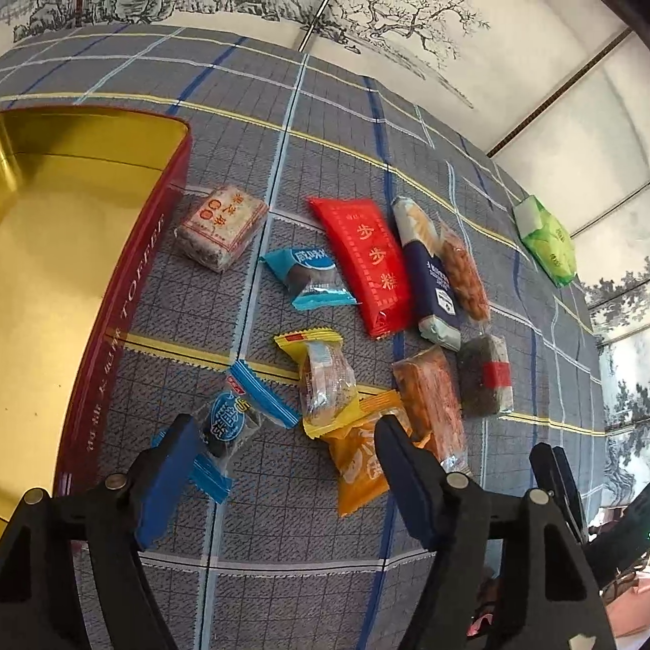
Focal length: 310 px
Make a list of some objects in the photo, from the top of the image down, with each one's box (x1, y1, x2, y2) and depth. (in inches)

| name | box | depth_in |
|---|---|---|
| clear plastic snack packet | [174, 185, 268, 272] | 6.4 |
| dark blue snack packet | [392, 196, 461, 350] | 8.0 |
| red snack packet | [308, 198, 412, 338] | 8.2 |
| clear plastic snack packet | [438, 218, 490, 324] | 8.6 |
| blue snack wrapper | [262, 247, 356, 310] | 6.8 |
| yellow snack packet | [274, 328, 361, 439] | 6.4 |
| clear plastic snack packet | [457, 335, 514, 417] | 7.8 |
| clear plastic snack packet | [392, 346, 470, 474] | 7.3 |
| blue snack wrapper | [190, 360, 300, 504] | 5.7 |
| yellow snack packet | [322, 390, 412, 516] | 6.0 |

